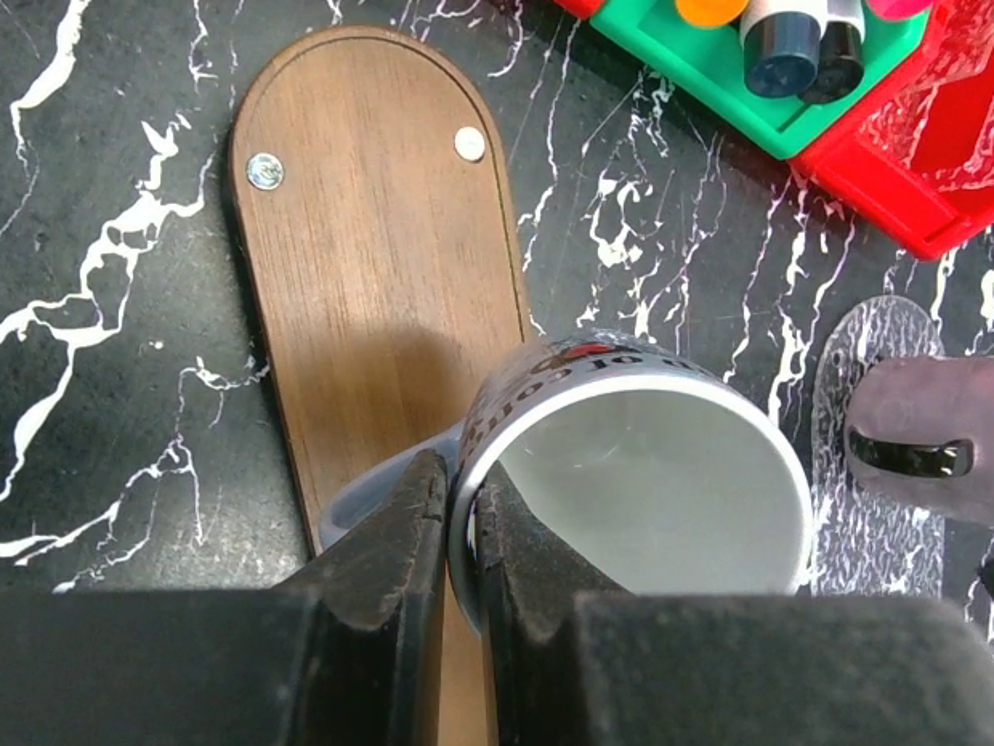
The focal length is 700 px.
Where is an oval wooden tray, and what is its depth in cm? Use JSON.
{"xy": [367, 241], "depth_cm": 24.4}
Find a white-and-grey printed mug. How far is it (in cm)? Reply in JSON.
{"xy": [654, 466], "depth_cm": 17.7}
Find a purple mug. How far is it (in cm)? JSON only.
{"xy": [975, 441], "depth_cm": 31.9}
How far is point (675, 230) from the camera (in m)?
0.334
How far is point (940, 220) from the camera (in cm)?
35.6
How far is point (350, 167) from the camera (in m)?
0.239
